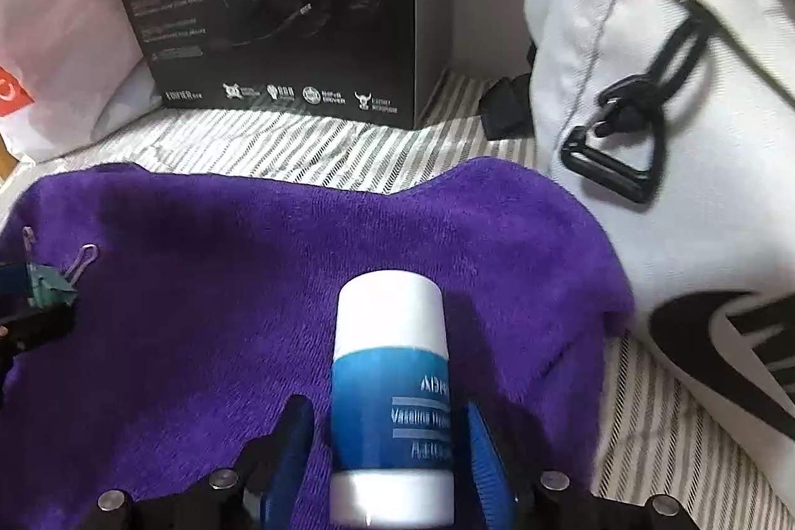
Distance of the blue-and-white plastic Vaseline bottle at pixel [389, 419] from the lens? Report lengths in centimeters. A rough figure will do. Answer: 10 centimeters or so.
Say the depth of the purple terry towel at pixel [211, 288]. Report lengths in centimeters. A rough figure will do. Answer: 16 centimeters from the camera.
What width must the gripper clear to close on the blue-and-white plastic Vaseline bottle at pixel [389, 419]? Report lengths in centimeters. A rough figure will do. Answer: Around 3 centimeters, I'd say.
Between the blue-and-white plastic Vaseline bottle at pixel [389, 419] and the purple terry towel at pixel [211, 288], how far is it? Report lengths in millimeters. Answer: Roughly 106 millimeters in a straight line.
